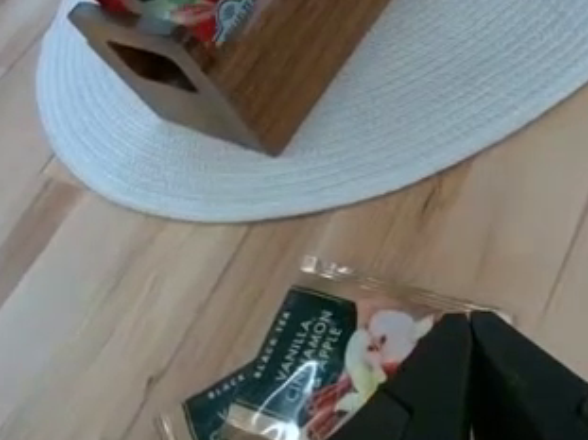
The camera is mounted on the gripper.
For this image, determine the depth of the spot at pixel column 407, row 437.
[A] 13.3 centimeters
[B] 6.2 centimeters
[B] 6.2 centimeters
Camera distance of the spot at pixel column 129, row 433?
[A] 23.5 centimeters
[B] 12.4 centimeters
[A] 23.5 centimeters
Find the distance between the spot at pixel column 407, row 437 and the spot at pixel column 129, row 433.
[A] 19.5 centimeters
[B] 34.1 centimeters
[A] 19.5 centimeters
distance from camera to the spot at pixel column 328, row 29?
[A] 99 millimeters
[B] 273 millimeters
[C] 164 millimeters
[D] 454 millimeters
[B] 273 millimeters
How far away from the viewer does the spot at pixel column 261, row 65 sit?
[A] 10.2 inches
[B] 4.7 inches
[A] 10.2 inches
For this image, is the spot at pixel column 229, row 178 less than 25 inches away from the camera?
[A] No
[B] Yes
[B] Yes
